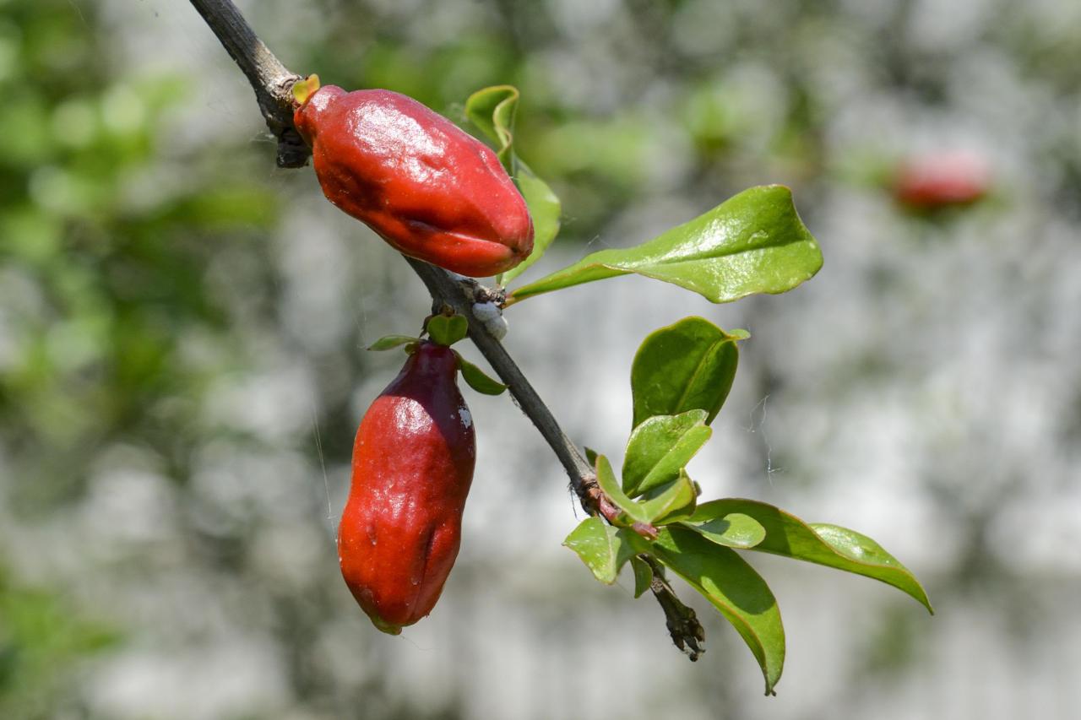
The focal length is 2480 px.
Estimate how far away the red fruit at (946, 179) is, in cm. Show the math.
Endpoints: (891, 190), (988, 173)
True size ≈ 5.9 cm
Apparent size = √((988 - 891)² + (190 - 173)²) = 98 px
Distance = focal length · true size / apparent size = 2480 · 5.9 / 98 = 149.3 cm
